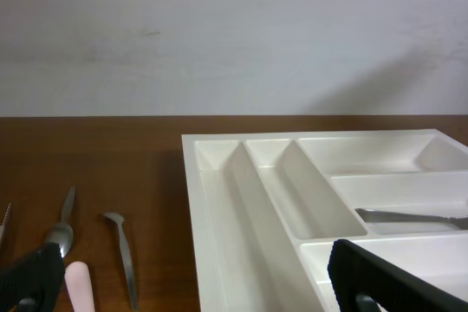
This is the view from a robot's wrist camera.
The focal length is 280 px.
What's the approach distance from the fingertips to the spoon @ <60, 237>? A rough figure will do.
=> 163 mm
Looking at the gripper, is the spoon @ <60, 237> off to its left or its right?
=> left
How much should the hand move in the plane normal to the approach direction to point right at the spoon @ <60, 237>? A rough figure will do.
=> 150 mm to the left, then 140 mm down
